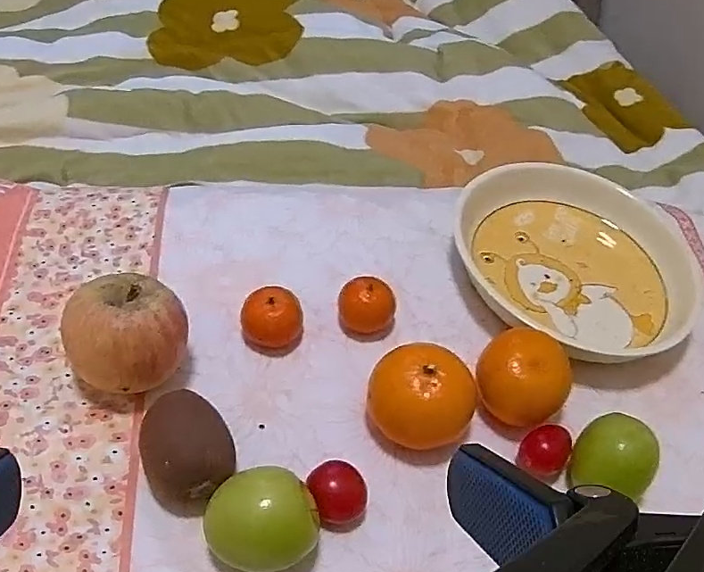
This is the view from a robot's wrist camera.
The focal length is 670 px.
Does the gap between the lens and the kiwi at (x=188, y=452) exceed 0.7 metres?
nope
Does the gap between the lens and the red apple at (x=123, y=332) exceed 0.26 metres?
yep
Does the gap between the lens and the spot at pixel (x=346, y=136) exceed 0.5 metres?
yep
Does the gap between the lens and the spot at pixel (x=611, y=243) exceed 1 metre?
nope
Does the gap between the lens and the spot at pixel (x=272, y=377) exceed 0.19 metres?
yep
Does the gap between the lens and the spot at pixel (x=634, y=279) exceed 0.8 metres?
nope
